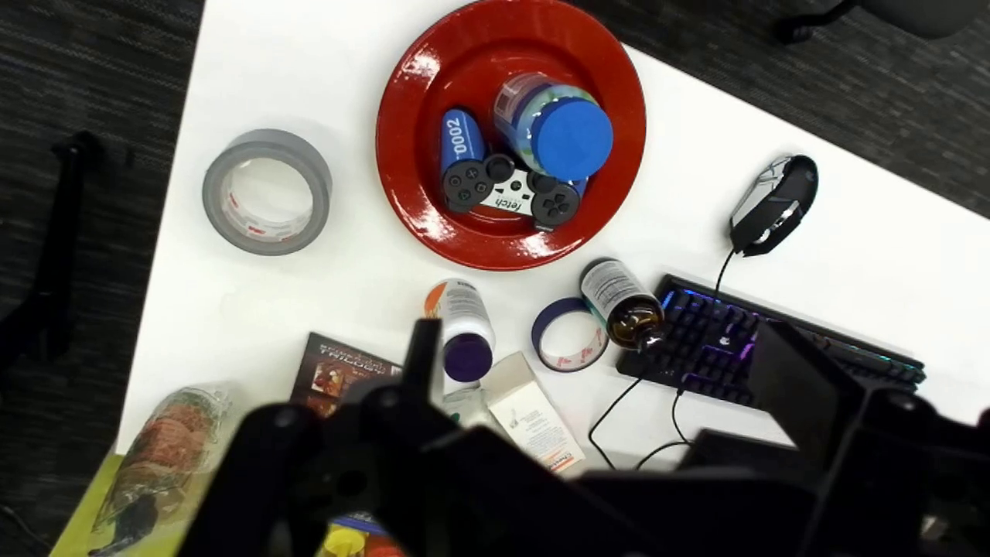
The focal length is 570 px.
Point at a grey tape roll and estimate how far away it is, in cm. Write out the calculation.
Position in the image: (314, 185)
Edge pixels: (202, 192), (330, 192)
Apparent size = 330 − 202 = 128 px
True size ≈ 10.2 cm
Distance = focal length × true size / apparent size = 570 × 10.2 / 128 = 45.4 cm
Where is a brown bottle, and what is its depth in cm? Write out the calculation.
Position in the image: (618, 302)
Edge pixels: (599, 319), (645, 289)
Apparent size = √((645 − 599)² + (319 − 289)²) = 55 px
True size ≈ 5.4 cm
Distance = focal length × true size / apparent size = 570 × 5.4 / 55 = 56.0 cm
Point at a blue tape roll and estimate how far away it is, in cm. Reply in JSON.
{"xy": [553, 313], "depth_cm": 63.9}
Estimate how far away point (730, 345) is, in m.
0.684
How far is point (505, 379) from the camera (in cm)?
64.5
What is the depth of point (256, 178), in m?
0.515
